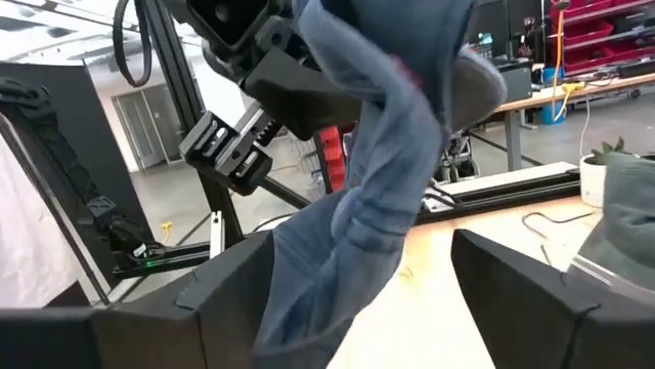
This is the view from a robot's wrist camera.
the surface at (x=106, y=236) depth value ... 66.8 centimeters
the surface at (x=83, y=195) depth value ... 65.0 centimeters
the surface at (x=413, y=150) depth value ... 10.6 centimeters
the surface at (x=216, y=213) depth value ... 64.3 centimeters
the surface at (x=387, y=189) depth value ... 11.1 centimeters
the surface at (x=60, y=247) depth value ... 215.3 centimeters
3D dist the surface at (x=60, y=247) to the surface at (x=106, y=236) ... 200.2 centimeters
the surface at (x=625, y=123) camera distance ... 323.8 centimeters
